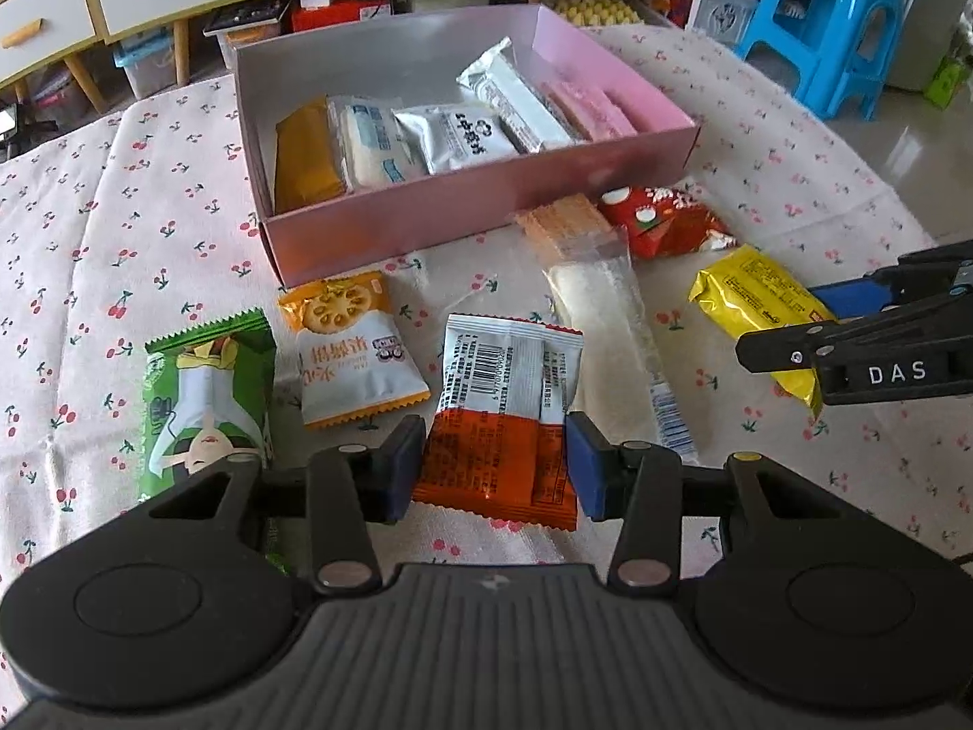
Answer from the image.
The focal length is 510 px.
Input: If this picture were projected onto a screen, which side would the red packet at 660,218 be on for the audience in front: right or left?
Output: right
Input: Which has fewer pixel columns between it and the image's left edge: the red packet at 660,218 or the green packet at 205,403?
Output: the green packet
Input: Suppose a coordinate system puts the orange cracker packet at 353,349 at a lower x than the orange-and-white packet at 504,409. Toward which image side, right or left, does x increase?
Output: right
